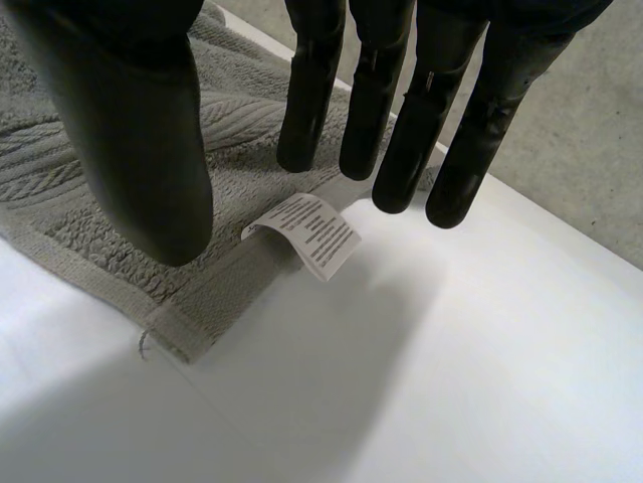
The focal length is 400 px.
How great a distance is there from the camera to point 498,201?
0.466 m

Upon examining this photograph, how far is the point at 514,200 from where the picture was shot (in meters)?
0.494

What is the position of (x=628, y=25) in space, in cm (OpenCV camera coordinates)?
(35.1, -24.0, 44.5)

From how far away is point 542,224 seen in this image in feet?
1.516

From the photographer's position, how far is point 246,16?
0.686 metres

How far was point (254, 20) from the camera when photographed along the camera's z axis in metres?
0.681

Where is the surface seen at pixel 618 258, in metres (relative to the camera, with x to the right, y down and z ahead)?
(0.368, 0.024, 0.480)

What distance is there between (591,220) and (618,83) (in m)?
0.168

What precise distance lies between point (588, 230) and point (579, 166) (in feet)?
0.282

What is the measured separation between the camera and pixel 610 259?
0.465 m

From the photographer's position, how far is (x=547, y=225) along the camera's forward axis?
466 millimetres

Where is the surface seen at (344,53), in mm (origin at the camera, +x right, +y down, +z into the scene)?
(41, -288, 618)

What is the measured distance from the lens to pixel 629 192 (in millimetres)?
484

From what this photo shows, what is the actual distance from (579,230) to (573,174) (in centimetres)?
7.5

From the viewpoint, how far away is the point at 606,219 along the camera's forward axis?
0.504 meters
